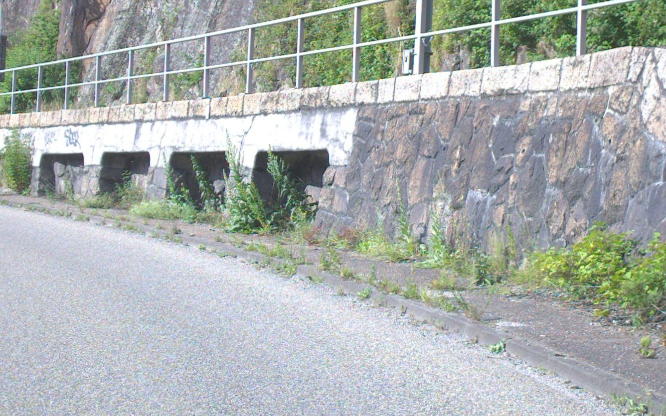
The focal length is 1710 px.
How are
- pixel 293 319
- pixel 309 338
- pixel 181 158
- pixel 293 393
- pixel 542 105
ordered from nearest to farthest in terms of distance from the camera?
pixel 293 393, pixel 309 338, pixel 293 319, pixel 542 105, pixel 181 158

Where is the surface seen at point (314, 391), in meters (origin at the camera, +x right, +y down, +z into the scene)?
(-0.11, 1.14, 10.72)

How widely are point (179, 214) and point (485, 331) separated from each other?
15663 millimetres

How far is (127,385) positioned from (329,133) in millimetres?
12256

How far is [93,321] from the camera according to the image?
48.8 feet

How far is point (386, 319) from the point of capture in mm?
14902

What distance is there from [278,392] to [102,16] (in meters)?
49.4

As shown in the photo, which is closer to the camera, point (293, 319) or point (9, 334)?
point (9, 334)

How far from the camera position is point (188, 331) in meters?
14.1

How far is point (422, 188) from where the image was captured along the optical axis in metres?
19.8

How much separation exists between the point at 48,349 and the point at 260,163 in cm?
1261

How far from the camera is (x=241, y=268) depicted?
20363mm

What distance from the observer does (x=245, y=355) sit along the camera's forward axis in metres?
12.5

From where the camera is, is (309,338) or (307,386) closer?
(307,386)

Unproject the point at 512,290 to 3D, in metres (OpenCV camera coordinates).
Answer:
(1.67, 0.77, 15.94)

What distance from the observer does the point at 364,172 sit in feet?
71.5

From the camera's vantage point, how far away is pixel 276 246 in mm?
20663

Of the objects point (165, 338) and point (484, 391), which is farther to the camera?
point (165, 338)

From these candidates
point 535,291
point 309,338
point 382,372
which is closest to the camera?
point 382,372

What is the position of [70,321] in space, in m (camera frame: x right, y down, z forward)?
(-2.28, 0.98, 14.83)

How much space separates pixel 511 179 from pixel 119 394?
25.7 feet

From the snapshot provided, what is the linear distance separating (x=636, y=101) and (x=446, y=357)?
4.05m

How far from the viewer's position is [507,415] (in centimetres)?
971
